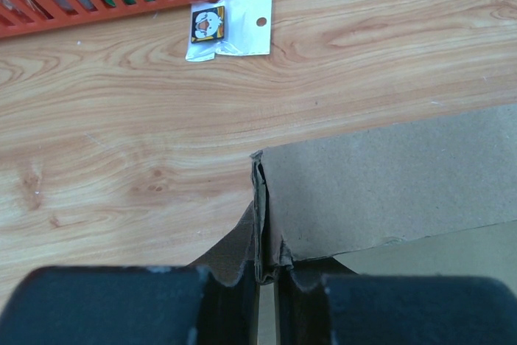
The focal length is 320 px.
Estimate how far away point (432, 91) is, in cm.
22.7
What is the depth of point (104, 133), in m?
0.231
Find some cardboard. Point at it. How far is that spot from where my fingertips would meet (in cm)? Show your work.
Where the fingertips would meet: at (267, 208), depth ≈ 14.9 cm
Cardboard: at (398, 183), depth ≈ 7.9 cm
Forward = object depth - fingertip depth = 7.9 - 14.9 = -7.0 cm
Right of the fingertips ≈ 3.3 cm
Down from the fingertips ≈ -1.4 cm
Total distance = √(forward² + right² + down²) = √((-7.0)² + 3.3² + (-1.4)²) = 7.9 cm
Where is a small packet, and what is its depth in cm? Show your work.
Location: (231, 22)
Edges: (190, 31), (270, 22)
Span in the image = √((270 - 190)² + (31 - 22)²) = 81 px
Physical span ≈ 6.1 cm
Distance = focal length × physical span / span in the image = 320 × 6.1 / 81 = 24.1 cm
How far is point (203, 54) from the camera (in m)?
0.238
